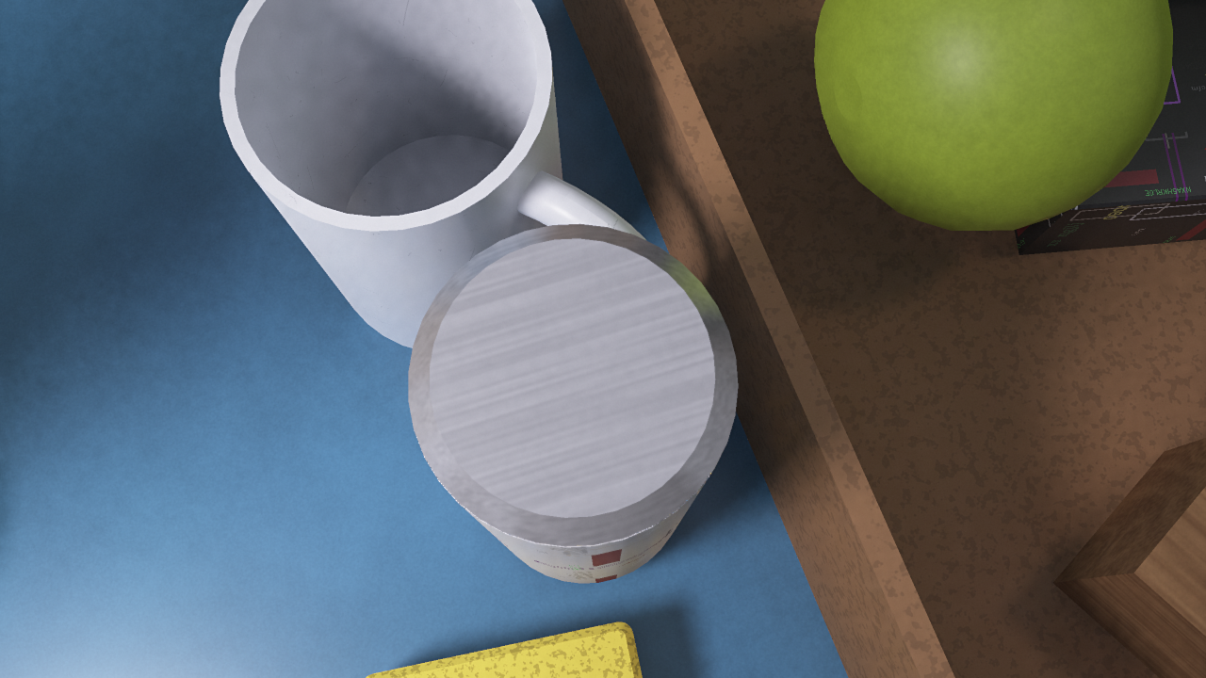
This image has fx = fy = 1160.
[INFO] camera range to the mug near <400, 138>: 12.9 inches
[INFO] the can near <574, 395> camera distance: 7.1 inches
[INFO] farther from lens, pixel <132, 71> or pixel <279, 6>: pixel <132, 71>
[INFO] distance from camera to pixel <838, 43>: 10.2 inches
